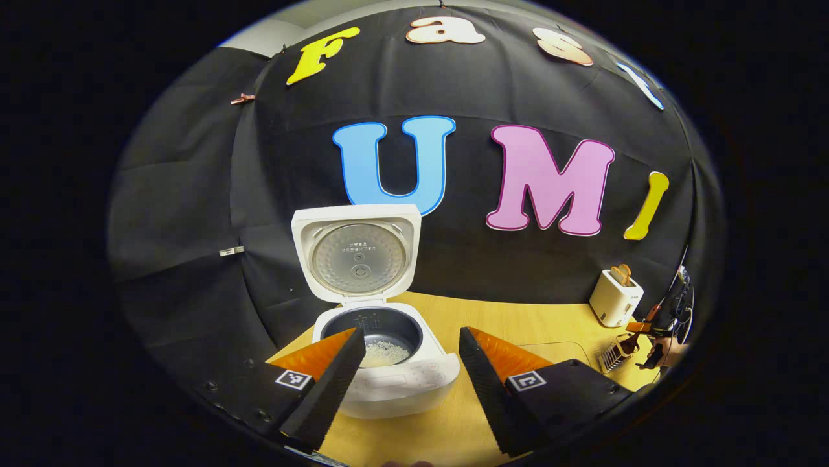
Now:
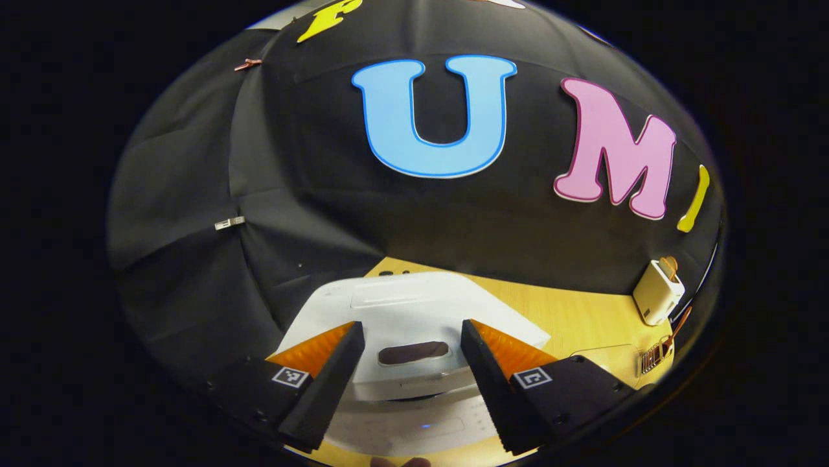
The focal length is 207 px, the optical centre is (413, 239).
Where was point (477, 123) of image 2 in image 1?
[424, 178]
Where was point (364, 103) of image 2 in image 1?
[342, 160]
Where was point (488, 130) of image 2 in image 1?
[432, 183]
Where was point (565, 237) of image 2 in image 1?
[505, 259]
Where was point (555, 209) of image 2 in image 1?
[492, 239]
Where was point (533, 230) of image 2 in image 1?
[476, 256]
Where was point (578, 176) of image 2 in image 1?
[505, 211]
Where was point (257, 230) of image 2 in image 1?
[255, 259]
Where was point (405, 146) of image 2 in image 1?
[373, 198]
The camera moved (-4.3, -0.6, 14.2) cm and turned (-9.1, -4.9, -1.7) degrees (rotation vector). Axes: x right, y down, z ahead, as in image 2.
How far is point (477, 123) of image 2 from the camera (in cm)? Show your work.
Same point in image 1: (424, 178)
Lens distortion: too large to triangulate
Depth ≈ 30.8 cm
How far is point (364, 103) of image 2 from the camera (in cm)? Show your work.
Same point in image 1: (342, 160)
Lens distortion: too large to triangulate
Depth ≈ 34.0 cm
